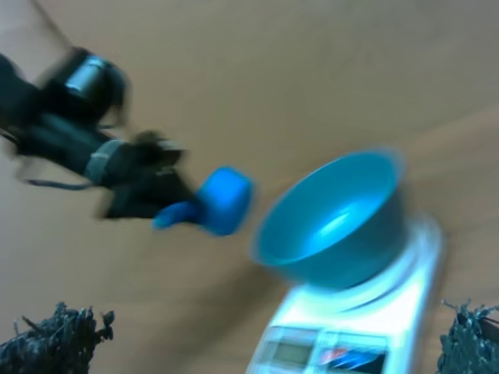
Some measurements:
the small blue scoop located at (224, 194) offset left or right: left: 0.060 metres
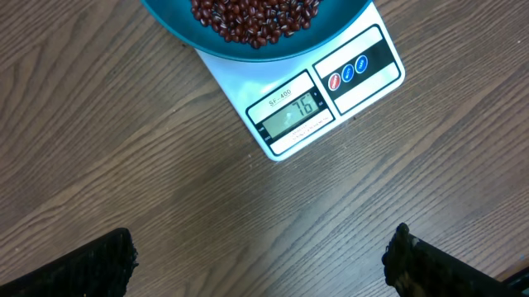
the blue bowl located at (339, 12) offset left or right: right: 0.054 metres
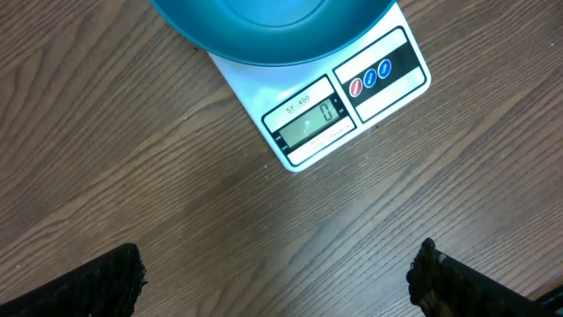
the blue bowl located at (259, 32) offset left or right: left: 0.018 metres
